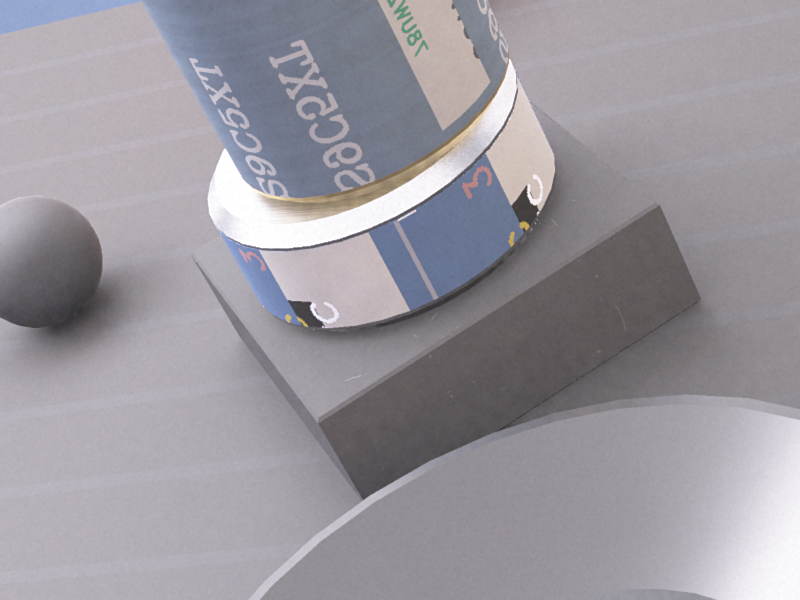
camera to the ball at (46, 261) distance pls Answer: 26.3 inches
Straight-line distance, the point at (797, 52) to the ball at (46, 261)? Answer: 8.9 inches
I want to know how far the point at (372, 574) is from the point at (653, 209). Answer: 4.5 inches
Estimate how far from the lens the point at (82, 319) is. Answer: 27.2 inches
